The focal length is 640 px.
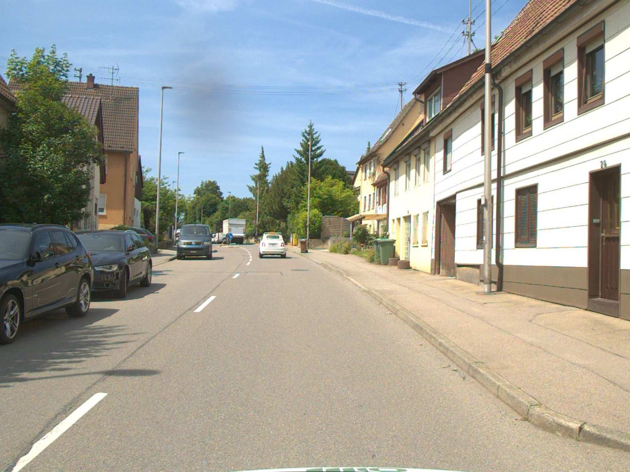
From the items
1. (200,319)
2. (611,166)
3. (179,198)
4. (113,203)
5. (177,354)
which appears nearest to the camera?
(177,354)

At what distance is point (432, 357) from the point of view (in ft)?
26.6

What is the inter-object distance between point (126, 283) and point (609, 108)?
10.2 metres

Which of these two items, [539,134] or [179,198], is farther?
[179,198]

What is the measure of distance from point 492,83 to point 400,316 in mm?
6313

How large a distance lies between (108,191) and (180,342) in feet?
132

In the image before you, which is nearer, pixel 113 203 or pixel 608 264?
pixel 608 264

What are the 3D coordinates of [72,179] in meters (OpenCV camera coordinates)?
(-7.60, -1.68, 20.02)

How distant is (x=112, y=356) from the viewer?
779 centimetres

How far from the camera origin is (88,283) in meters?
11.5

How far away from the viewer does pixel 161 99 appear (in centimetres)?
3994

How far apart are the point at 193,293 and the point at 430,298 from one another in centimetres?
584

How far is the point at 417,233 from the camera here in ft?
80.3

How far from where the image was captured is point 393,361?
7.68 m

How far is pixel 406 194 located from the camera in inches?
1044

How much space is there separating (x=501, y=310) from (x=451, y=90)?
13.8 m

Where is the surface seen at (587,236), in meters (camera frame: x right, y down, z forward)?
(4.70, 0.00, 10.91)

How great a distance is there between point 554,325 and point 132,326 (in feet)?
21.4

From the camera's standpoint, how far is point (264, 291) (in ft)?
54.3

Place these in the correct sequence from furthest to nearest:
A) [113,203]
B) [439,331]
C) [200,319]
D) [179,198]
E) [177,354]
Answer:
[179,198] → [113,203] → [200,319] → [439,331] → [177,354]

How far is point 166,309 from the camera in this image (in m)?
12.6

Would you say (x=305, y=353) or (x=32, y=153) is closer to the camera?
(x=305, y=353)

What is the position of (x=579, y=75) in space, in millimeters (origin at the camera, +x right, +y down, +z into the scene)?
(4785, -2763, 11413)
